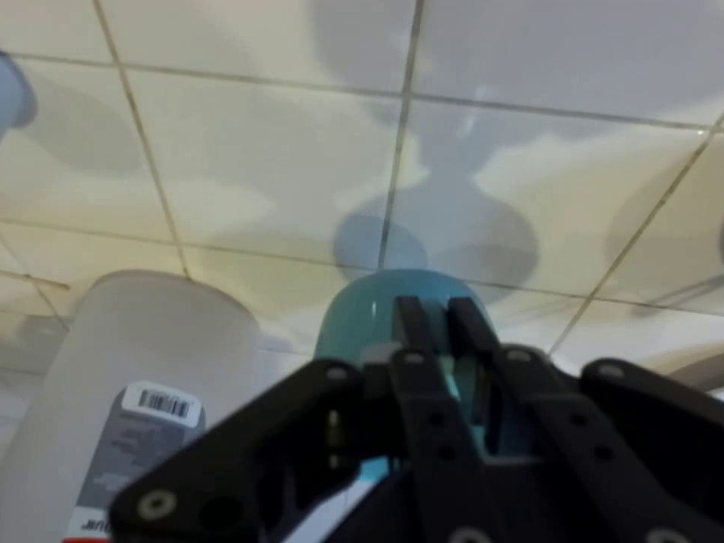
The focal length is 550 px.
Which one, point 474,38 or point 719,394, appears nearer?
point 474,38

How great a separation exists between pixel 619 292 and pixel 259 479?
0.806ft

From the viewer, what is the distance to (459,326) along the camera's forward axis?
6.14 inches

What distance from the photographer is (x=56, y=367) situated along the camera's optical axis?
296 mm

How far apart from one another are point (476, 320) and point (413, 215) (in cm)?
11.4

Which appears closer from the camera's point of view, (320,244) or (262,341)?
(320,244)

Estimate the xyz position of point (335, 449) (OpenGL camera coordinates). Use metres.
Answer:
(-0.006, -0.039, -0.121)

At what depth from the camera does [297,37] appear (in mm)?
193

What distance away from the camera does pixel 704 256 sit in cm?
25.8

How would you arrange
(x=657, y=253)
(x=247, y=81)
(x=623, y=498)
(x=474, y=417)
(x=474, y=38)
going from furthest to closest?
1. (x=657, y=253)
2. (x=247, y=81)
3. (x=474, y=38)
4. (x=474, y=417)
5. (x=623, y=498)

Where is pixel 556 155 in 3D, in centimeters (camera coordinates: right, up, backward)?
(7.6, 4.6, -22.2)

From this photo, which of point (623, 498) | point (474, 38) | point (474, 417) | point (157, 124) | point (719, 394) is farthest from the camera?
point (719, 394)

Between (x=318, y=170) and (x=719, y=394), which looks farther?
(x=719, y=394)

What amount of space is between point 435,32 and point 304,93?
54 millimetres

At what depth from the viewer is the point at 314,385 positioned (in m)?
0.114

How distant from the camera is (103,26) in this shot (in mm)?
197

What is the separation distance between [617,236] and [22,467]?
0.969ft

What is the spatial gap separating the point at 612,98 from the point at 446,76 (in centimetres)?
5.9

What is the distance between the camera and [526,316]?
0.314 m

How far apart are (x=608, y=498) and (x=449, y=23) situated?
0.154 metres

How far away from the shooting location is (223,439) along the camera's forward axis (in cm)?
9.7

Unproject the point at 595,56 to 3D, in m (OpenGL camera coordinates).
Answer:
(0.077, 0.071, -0.187)

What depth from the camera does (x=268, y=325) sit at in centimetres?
35.8
